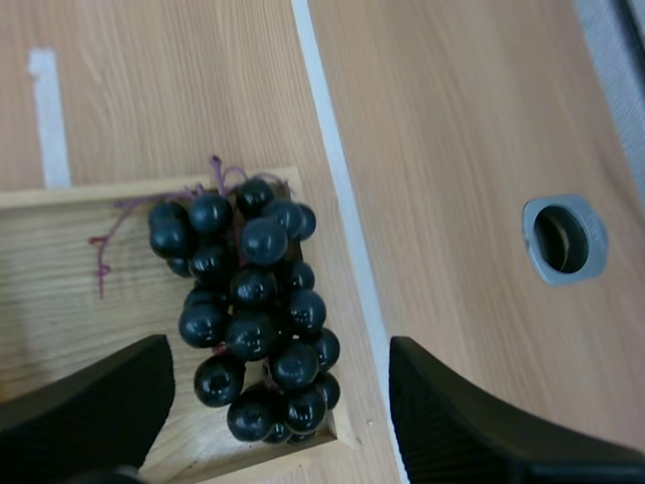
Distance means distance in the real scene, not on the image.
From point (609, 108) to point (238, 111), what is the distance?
1.074ft

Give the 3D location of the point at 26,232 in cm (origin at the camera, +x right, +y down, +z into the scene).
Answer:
(-15.2, -0.7, 19.6)

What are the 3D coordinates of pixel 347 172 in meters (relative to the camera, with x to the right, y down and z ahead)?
(0.015, -0.049, 0.262)

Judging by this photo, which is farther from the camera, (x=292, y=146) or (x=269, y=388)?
(x=292, y=146)

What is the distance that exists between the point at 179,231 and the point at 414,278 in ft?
0.502

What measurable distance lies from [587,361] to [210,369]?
0.276 meters

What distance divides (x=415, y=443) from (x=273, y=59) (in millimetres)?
251

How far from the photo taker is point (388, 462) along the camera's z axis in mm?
233

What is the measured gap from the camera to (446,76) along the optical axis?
30.2 centimetres

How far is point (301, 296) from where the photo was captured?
0.572 ft

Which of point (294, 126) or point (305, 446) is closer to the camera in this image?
point (305, 446)

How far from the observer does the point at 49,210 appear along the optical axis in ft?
0.650

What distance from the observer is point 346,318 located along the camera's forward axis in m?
0.243

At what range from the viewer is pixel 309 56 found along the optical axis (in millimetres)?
272

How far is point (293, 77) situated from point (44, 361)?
8.68 inches

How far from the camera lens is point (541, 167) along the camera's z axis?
0.311m

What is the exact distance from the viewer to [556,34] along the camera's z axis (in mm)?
345

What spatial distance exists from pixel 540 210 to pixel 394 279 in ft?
0.460

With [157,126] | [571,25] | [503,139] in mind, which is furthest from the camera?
[571,25]

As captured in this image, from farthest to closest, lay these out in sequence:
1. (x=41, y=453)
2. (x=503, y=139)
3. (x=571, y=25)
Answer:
1. (x=571, y=25)
2. (x=503, y=139)
3. (x=41, y=453)

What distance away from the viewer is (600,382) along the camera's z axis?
0.287 metres

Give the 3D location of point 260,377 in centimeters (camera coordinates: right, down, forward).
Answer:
(-3.1, 6.3, 18.6)

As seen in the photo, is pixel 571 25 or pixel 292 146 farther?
pixel 571 25
